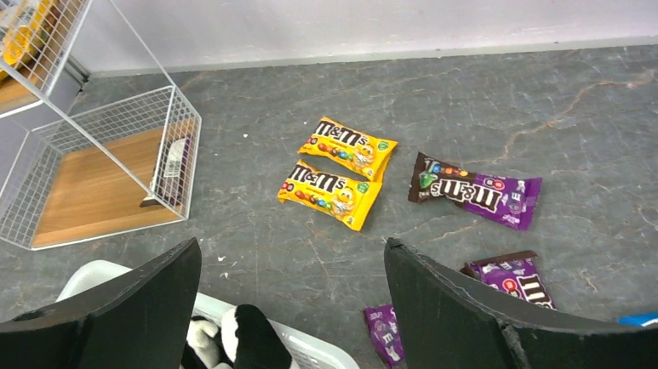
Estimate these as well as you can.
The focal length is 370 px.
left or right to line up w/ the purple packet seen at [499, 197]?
Confirmed: right.
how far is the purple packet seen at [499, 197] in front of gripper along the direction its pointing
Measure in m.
Roughly 0.168 m.
